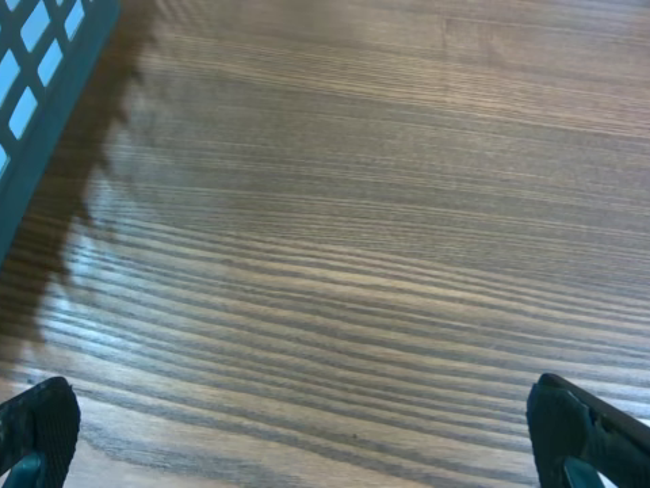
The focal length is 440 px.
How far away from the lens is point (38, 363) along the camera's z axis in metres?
0.211

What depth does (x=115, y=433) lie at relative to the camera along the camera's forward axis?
7.93 inches

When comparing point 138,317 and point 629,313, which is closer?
point 138,317

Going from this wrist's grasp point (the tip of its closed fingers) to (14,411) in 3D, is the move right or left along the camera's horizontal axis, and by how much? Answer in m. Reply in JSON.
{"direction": "left", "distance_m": 0.049}

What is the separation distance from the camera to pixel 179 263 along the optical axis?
242mm

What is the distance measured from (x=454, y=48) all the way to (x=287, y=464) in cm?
31.3

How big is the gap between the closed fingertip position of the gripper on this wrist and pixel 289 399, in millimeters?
129

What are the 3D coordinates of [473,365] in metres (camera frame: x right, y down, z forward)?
(0.077, 0.063, 0.233)

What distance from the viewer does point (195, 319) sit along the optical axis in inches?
9.01

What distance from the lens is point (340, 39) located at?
33.5cm

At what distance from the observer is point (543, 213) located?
0.281 meters

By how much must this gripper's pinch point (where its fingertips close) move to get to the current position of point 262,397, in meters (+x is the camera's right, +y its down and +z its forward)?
(-0.026, 0.042, 0.120)

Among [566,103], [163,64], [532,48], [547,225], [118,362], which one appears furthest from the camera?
[532,48]

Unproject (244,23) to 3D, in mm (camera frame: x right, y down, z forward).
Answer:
(-62, -169, 333)

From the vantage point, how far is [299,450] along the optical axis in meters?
0.206

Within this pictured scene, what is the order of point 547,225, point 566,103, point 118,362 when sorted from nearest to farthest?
point 118,362, point 547,225, point 566,103

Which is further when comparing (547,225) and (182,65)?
(182,65)

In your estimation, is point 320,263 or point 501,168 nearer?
point 320,263

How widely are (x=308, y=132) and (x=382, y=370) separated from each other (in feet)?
0.520

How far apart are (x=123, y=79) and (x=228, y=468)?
257 mm

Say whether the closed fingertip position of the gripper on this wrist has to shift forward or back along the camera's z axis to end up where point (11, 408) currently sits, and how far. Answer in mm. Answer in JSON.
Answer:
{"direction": "back", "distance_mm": 22}

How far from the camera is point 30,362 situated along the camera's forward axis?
8.31 inches

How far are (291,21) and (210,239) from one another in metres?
0.197

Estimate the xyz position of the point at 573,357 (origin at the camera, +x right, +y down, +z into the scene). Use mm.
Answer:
(133, 61, 240)

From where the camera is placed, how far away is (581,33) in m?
0.366

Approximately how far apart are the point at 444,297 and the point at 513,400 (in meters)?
0.062

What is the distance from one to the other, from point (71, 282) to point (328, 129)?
18.1 cm
